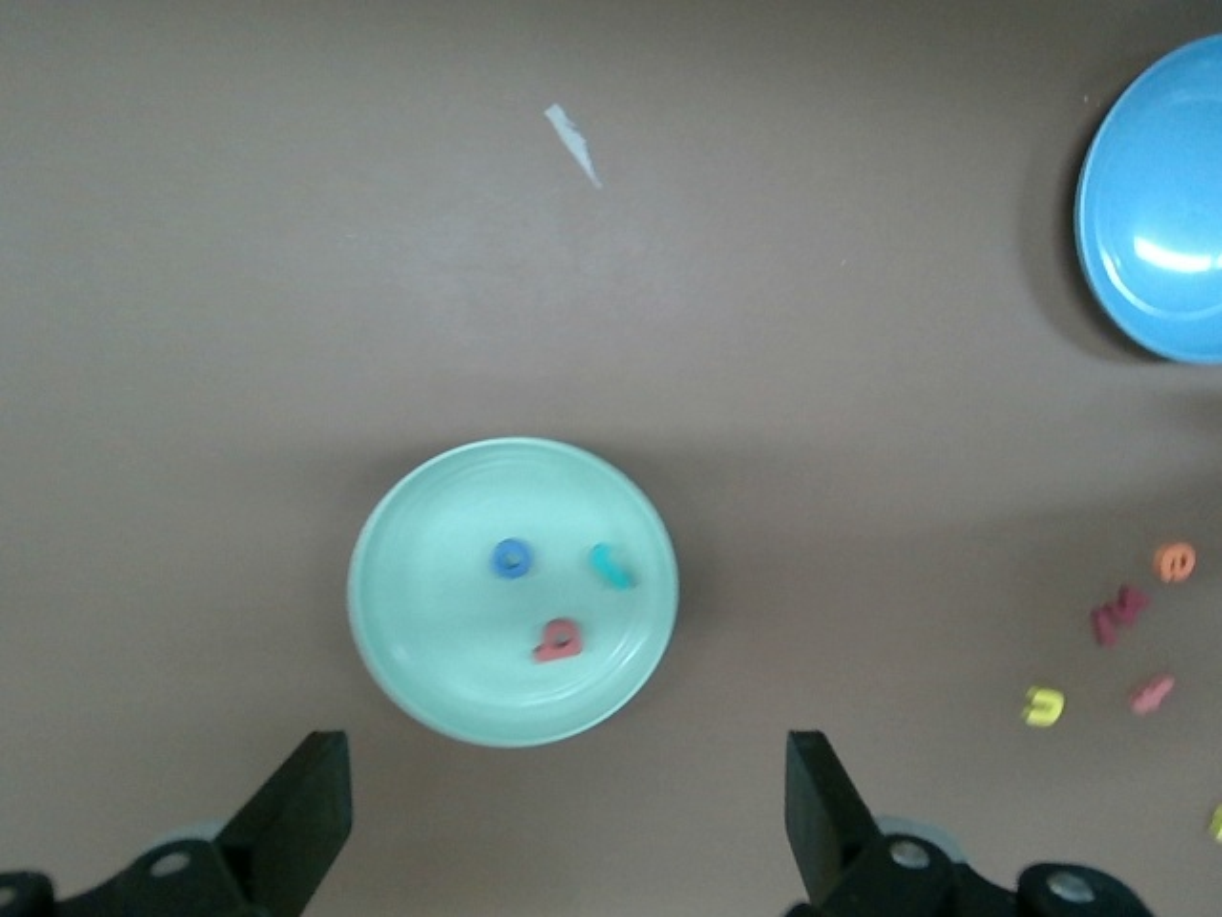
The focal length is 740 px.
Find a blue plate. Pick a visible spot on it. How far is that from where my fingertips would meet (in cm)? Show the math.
Where the fingertips would meet: pixel (570, 746), depth ≈ 16.4 cm
Blue plate: pixel (1148, 214), depth ≈ 47.4 cm
Forward = object depth − fingertip depth = 47.4 − 16.4 = 31.0 cm
Right of the fingertips ≈ 35.4 cm
Down from the fingertips ≈ -22.5 cm
Total distance = √(forward² + right² + down²) = √(31.0² + 35.4² + (-22.5)²) = 52.2 cm
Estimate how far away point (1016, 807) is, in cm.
54.5
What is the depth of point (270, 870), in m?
0.12
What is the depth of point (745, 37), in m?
0.44
